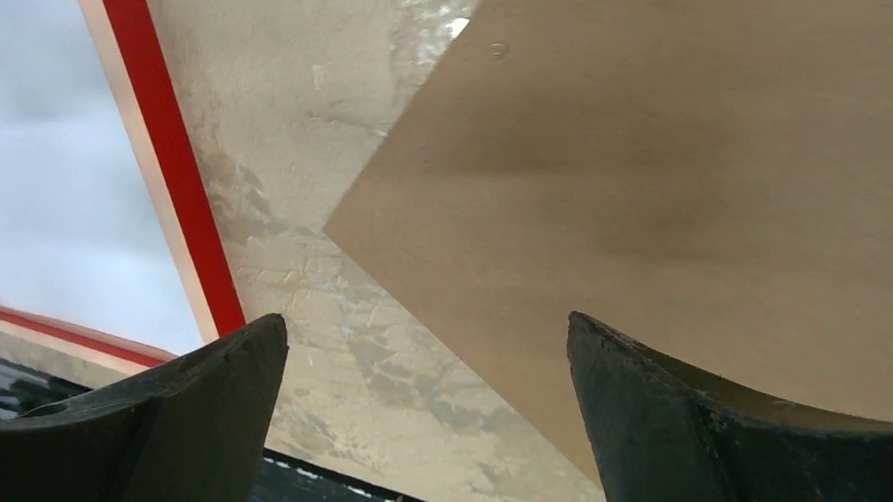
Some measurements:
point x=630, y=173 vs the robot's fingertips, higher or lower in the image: higher
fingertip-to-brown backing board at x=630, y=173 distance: 8 centimetres
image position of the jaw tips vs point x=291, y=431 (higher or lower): higher
